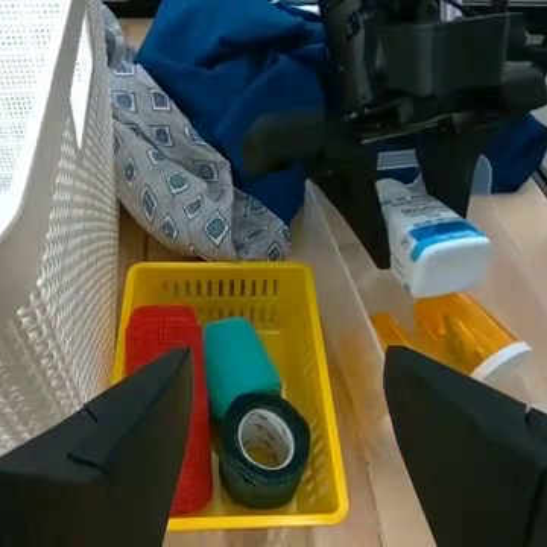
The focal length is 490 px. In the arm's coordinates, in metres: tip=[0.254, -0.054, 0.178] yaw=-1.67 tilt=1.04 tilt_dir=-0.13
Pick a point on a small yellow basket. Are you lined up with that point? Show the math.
Small yellow basket: at (321, 382)
Going straight down, the gripper lands at: (254, 526)
Offset right in the picture ≈ 0.036 m
Offset up in the picture ≈ 0.070 m
Picture right, in the arm's axes = (cos(yaw), sin(yaw)) = (cos(-1.67), sin(-1.67)) = (-0.099, -0.995)
Picture up, in the arm's axes = (-sin(yaw), cos(yaw)) = (0.995, -0.099)
Move = offset right × picture right + offset up × picture up = 0.036 × (-0.099, -0.995) + 0.070 × (0.995, -0.099) = (0.066, -0.043) m
New position = tip + move = (0.254, -0.054) + (0.066, -0.043) = (0.320, -0.097) m
Length of the move = √(0.066² + (-0.043)²) = 0.079 m
Lined up (within 0.02 m)? 0.079 ≥ 0.02, so no
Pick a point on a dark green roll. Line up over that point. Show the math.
Dark green roll: at (263, 444)
Going straight down, the gripper lands at: (254, 526)
Offset right in the picture ≈ 0.006 m
Offset up in the picture ≈ 0.043 m
Picture right, in the arm's axes = (cos(yaw), sin(yaw)) = (cos(-1.67), sin(-1.67)) = (-0.099, -0.995)
Picture up, in the arm's axes = (-sin(yaw), cos(yaw)) = (0.995, -0.099)
Move = offset right × picture right + offset up × picture up = 0.006 × (-0.099, -0.995) + 0.043 × (0.995, -0.099) = (0.042, -0.010) m
New position = tip + move = (0.254, -0.054) + (0.042, -0.010) = (0.296, -0.064) m
Length of the move = √(0.042² + (-0.010)²) = 0.043 m
Lined up to begin with (within 0.02 m)? 0.043 ≥ 0.02, so no
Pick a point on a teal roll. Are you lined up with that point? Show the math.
Teal roll: at (239, 356)
Going straight down, the gripper lands at: (254, 526)
Offset right in the picture ≈ -0.007 m
Offset up in the picture ≈ 0.093 m
Picture right, in the arm's axes = (cos(yaw), sin(yaw)) = (cos(-1.67), sin(-1.67)) = (-0.099, -0.995)
Picture up, in the arm's axes = (-sin(yaw), cos(yaw)) = (0.995, -0.099)
Move = offset right × picture right + offset up × picture up = -0.007 × (-0.099, -0.995) + 0.093 × (0.995, -0.099) = (0.093, -0.002) m
New position = tip + move = (0.254, -0.054) + (0.093, -0.002) = (0.347, -0.056) m
Length of the move = √(0.093² + (-0.002)²) = 0.093 m
Lined up (within 0.02 m)? 0.093 ≥ 0.02, so no
